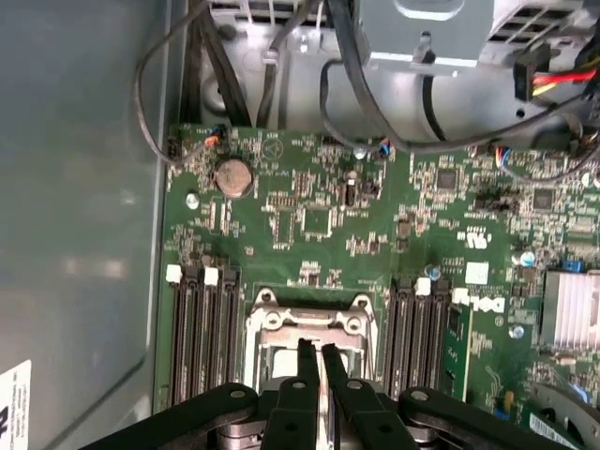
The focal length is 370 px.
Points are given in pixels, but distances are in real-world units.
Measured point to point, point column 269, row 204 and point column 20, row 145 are 0.131 m apart.
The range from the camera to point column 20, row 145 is 0.106 m.
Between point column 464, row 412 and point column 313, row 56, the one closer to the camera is point column 464, row 412.
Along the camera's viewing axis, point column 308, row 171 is 0.220 m out.
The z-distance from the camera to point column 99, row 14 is 0.142 m.
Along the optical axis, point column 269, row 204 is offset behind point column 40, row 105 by 0.107 m.
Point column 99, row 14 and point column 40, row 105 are 0.054 m apart.
